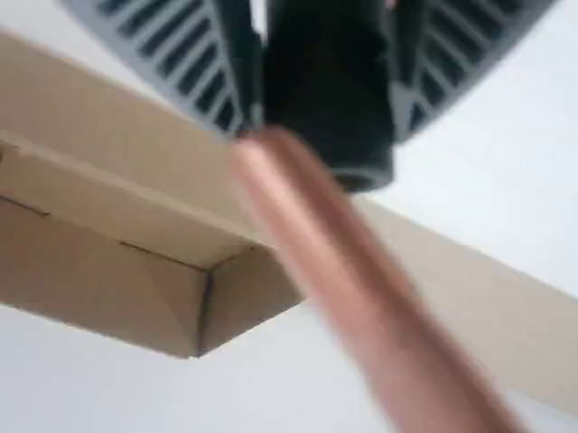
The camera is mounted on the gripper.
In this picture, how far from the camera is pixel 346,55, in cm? 11.3 centimetres
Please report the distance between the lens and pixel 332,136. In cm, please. 11.3 centimetres
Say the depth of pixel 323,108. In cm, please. 11.3 centimetres
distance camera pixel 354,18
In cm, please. 11.5 centimetres
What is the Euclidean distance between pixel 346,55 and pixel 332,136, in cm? 2.3 centimetres
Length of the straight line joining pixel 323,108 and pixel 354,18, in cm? 2.7 centimetres
